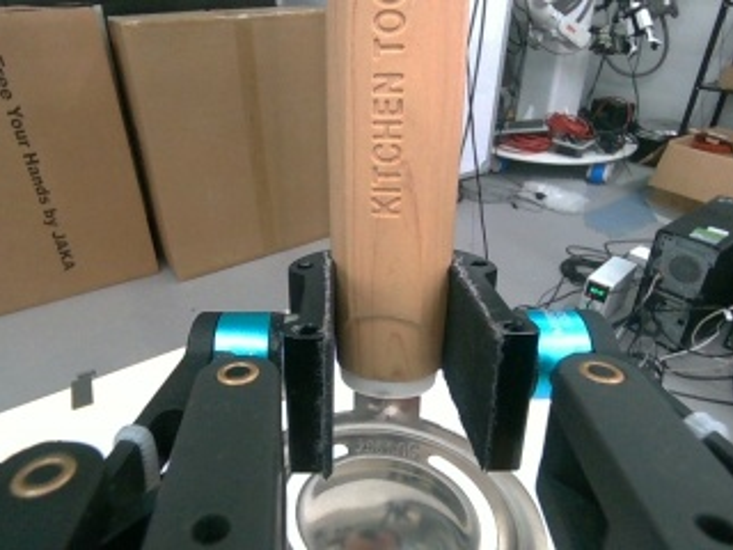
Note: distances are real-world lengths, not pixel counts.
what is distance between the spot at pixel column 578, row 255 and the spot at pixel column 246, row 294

Roughly 1.305 m.

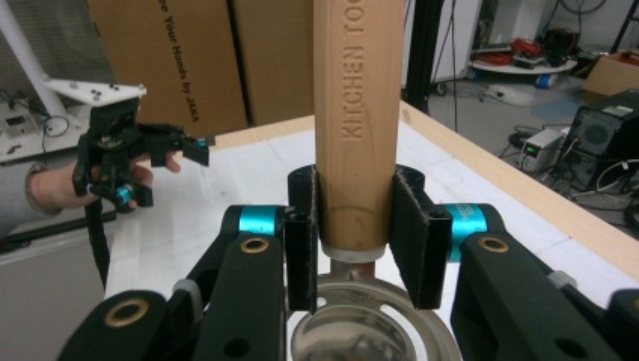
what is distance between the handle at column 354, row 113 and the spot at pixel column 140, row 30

Roughly 1.794 m.

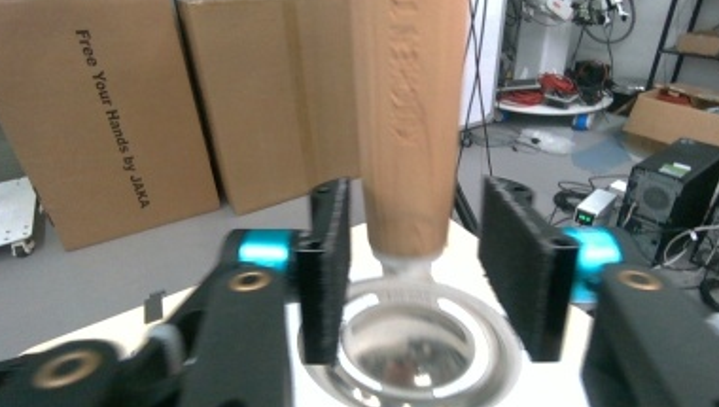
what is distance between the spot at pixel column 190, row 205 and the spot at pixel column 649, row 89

Roughly 2.731 m.

